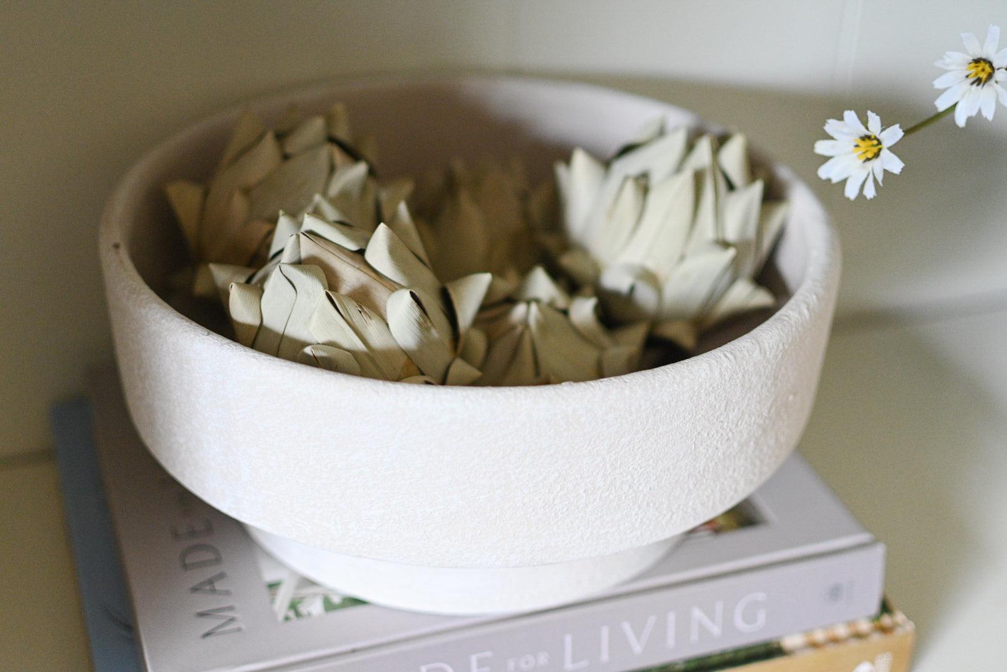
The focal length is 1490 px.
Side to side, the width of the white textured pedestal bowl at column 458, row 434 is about 26.6 centimeters.
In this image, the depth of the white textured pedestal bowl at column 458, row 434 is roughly 53.5 centimeters.
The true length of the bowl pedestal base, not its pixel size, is 17.6 centimeters.
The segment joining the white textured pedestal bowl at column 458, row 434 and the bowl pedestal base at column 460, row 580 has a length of 10.6 centimeters.
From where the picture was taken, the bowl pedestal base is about 61.9 centimeters away.
